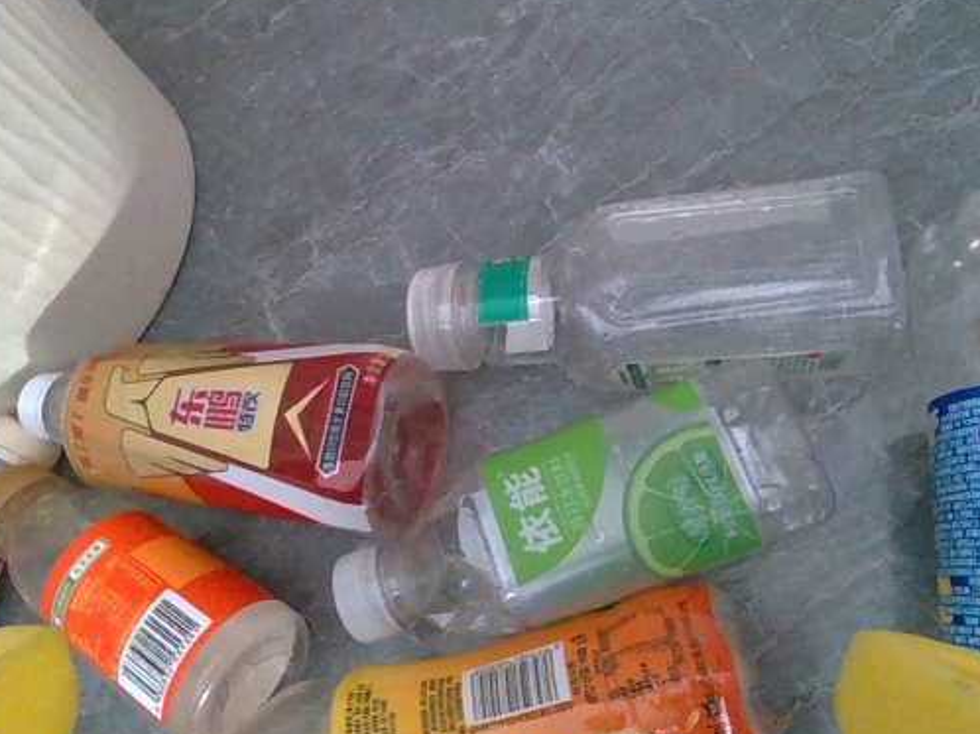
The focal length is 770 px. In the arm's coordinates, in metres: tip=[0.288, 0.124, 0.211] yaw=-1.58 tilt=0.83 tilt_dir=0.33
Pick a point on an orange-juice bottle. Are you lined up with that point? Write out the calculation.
Orange-juice bottle: at (565, 717)
Spot straight below the gripper: (625, 642)
Error right in the picture ~ -0.017 m
Error up in the picture ~ -0.019 m
Picture right, in the arm's axes = (cos(yaw), sin(yaw)) = (cos(-1.58), sin(-1.58)) = (-0.009, -1.000)
Picture up, in the arm's axes = (-sin(yaw), cos(yaw)) = (1.000, -0.009)
Move = error right * picture right + error up * picture up = -0.017 * (-0.009, -1.000) + (-0.019) * (1.000, -0.009) = (-0.019, 0.017) m
Target = tip + move = (0.288, 0.124) + (-0.019, 0.017) = (0.269, 0.141) m
Distance to move = sqrt((-0.019)**2 + 0.017**2) = 0.025 m
Lined up (within 0.02 m)? 0.025 >= 0.02, so no
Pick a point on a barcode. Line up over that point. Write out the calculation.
Barcode: at (162, 654)
Spot straight below the gripper: (625, 642)
Error right in the picture ~ -0.149 m
Error up in the picture ~ -0.004 m
Picture right, in the arm's axes = (cos(yaw), sin(yaw)) = (cos(-1.58), sin(-1.58)) = (-0.009, -1.000)
Picture up, in the arm's axes = (-sin(yaw), cos(yaw)) = (1.000, -0.009)
Move = error right * picture right + error up * picture up = -0.149 * (-0.009, -1.000) + (-0.004) * (1.000, -0.009) = (-0.003, 0.149) m
Target = tip + move = (0.288, 0.124) + (-0.003, 0.149) = (0.285, 0.273) m
Distance to move = sqrt((-0.003)**2 + 0.149**2) = 0.149 m
Lined up already (within 0.02 m)? 0.149 >= 0.02, so no
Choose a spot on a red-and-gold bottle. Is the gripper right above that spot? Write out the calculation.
Red-and-gold bottle: at (241, 426)
Spot straight below the gripper: (625, 642)
Error right in the picture ~ -0.126 m
Error up in the picture ~ 0.071 m
Picture right, in the arm's axes = (cos(yaw), sin(yaw)) = (cos(-1.58), sin(-1.58)) = (-0.009, -1.000)
Picture up, in the arm's axes = (-sin(yaw), cos(yaw)) = (1.000, -0.009)
Move = error right * picture right + error up * picture up = -0.126 * (-0.009, -1.000) + 0.071 * (1.000, -0.009) = (0.072, 0.125) m
Target = tip + move = (0.288, 0.124) + (0.072, 0.125) = (0.360, 0.249) m
Distance to move = sqrt(0.072**2 + 0.125**2) = 0.144 m
Lined up (within 0.02 m)? 0.144 >= 0.02, so no
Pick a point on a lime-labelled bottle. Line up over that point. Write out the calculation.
Lime-labelled bottle: at (605, 510)
Spot straight below the gripper: (625, 642)
Error right in the picture ~ -0.003 m
Error up in the picture ~ 0.038 m
Picture right, in the arm's axes = (cos(yaw), sin(yaw)) = (cos(-1.58), sin(-1.58)) = (-0.009, -1.000)
Picture up, in the arm's axes = (-sin(yaw), cos(yaw)) = (1.000, -0.009)
Move = error right * picture right + error up * picture up = -0.003 * (-0.009, -1.000) + 0.038 * (1.000, -0.009) = (0.038, 0.003) m
Target = tip + move = (0.288, 0.124) + (0.038, 0.003) = (0.326, 0.127) m
Distance to move = sqrt(0.038**2 + 0.003**2) = 0.038 m
Lined up already (within 0.02 m)? 0.038 >= 0.02, so no
